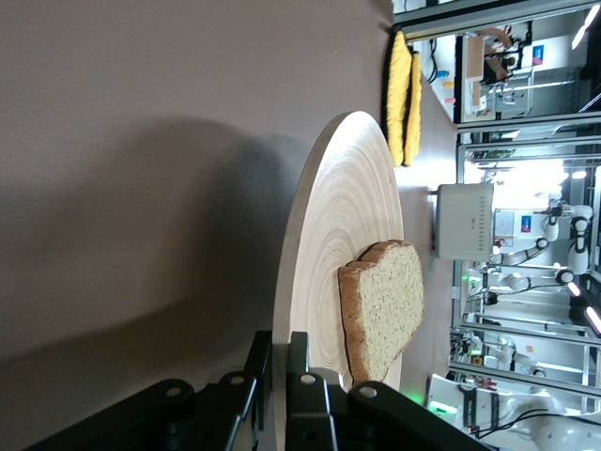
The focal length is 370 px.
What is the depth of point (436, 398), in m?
1.166
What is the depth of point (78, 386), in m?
0.172
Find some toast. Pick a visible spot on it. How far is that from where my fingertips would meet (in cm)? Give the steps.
Where the fingertips would meet: at (280, 367), depth ≈ 16.4 cm
Toast: at (385, 301), depth ≈ 32.9 cm
Forward = object depth − fingertip depth = 32.9 − 16.4 = 16.5 cm
Right of the fingertips ≈ 8.5 cm
Down from the fingertips ≈ 0.2 cm
Distance = √(forward² + right² + down²) = √(16.5² + 8.5² + 0.2²) = 18.6 cm
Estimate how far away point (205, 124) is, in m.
0.243
